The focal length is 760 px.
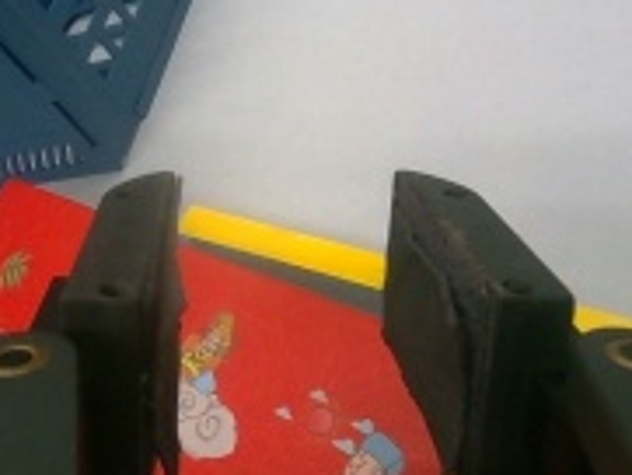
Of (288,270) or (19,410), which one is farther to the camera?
(288,270)

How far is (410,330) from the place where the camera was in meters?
0.096

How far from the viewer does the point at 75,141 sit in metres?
0.269

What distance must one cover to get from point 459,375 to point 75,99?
21.3 centimetres

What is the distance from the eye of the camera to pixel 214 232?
220 mm

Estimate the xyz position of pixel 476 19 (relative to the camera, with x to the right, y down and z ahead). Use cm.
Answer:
(5.1, -7.1, 25.2)

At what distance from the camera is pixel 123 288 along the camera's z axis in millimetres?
73

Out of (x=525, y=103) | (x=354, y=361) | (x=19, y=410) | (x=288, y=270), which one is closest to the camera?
(x=19, y=410)

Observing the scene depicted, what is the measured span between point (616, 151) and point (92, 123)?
16.9cm

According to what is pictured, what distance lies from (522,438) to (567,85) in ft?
0.544

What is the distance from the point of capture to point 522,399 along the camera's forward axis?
77 mm

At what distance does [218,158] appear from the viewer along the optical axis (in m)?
0.263

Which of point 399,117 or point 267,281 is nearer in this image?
point 267,281

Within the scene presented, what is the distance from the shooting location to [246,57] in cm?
28.9

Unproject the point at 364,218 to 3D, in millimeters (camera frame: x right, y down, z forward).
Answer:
(13, -6, 225)

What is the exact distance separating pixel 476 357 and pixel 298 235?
0.132 meters

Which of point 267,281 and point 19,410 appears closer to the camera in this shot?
point 19,410

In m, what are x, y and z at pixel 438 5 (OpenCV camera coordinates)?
(0.041, -0.080, 0.262)

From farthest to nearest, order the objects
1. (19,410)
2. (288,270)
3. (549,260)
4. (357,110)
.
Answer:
(357,110), (549,260), (288,270), (19,410)

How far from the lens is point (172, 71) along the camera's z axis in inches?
11.91

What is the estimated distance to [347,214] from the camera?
0.749 feet

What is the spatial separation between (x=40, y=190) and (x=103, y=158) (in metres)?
0.062
